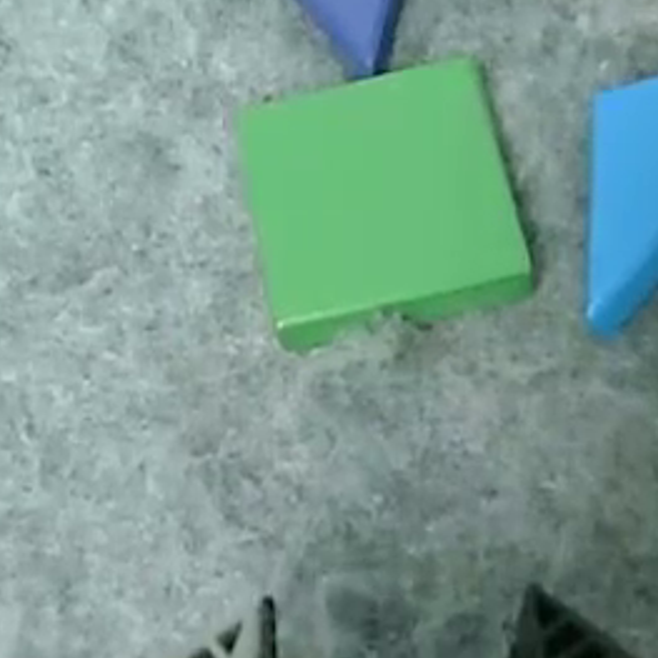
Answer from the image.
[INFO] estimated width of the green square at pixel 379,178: 35 millimetres
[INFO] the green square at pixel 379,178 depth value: 155 millimetres
